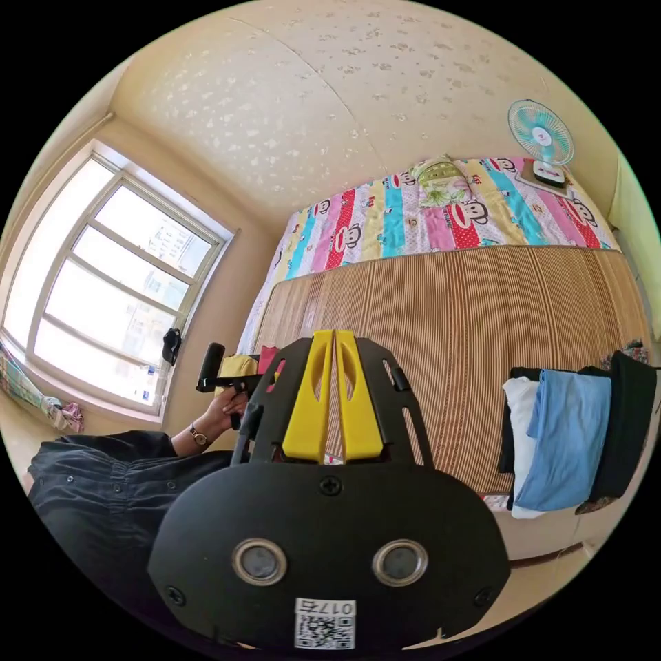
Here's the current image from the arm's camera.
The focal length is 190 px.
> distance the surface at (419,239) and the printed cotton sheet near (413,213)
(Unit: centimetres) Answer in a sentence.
The straight-line distance between the surface at (419,239) and the printed cotton sheet near (413,213) is 24.9cm.
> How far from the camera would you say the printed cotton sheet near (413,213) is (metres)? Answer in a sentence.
The printed cotton sheet near (413,213) sits 0.993m from the camera.
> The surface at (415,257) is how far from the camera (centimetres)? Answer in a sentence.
From where the picture was taken, the surface at (415,257) is about 88.3cm away.
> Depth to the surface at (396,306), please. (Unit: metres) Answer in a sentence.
From the lens, the surface at (396,306) is about 0.852m away.
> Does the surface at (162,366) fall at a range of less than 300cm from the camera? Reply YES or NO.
YES
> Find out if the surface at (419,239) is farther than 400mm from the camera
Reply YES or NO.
YES
